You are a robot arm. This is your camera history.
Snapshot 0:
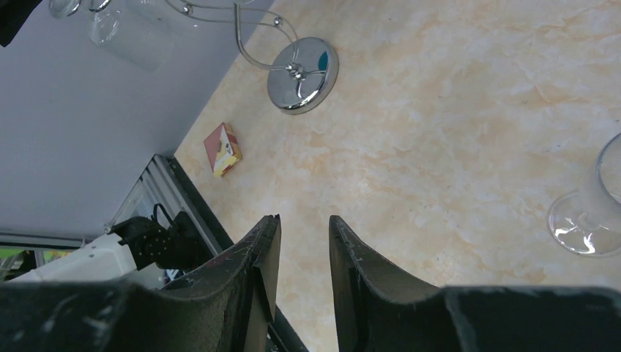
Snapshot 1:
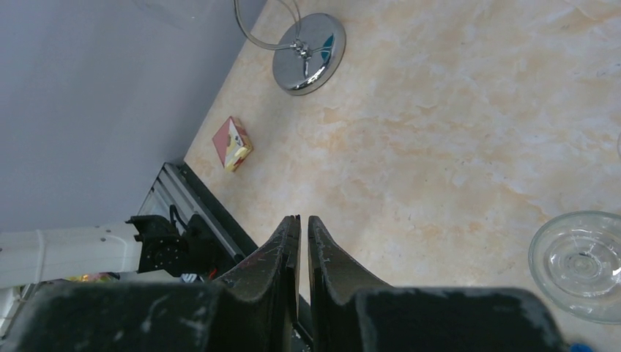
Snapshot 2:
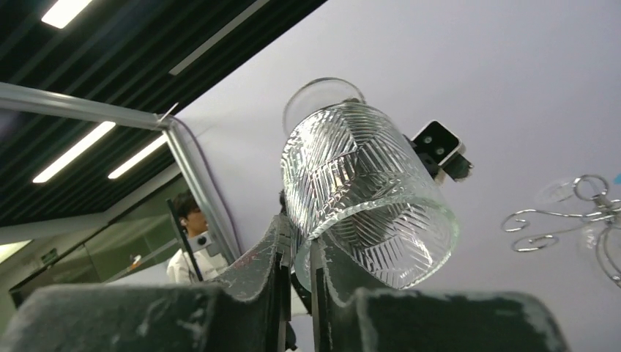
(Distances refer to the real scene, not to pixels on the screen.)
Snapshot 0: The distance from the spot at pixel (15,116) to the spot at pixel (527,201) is 83.8 cm.
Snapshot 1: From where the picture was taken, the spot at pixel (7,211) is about 61.1 cm away.
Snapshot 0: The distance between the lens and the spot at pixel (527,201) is 35.7 cm.
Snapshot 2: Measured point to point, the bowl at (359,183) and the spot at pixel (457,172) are 23.7 cm apart.
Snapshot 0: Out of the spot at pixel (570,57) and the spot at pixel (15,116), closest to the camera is the spot at pixel (570,57).
